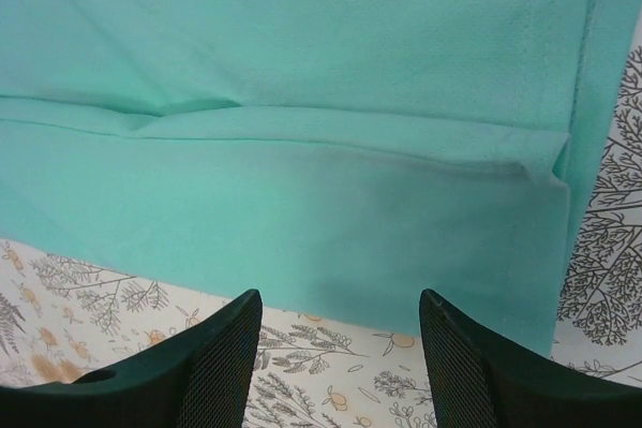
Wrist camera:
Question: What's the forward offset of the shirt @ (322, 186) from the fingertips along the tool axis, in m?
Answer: It's 0.050 m.

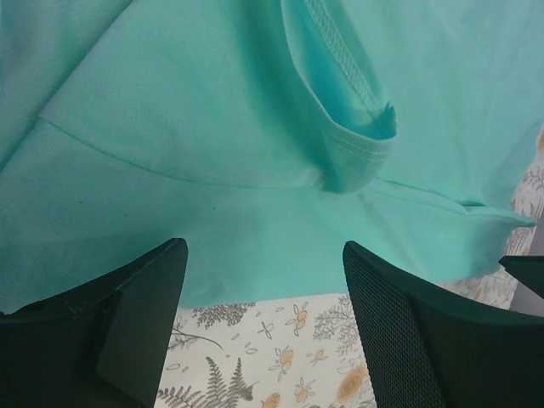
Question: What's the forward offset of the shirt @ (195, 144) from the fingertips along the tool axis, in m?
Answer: It's 0.049 m.

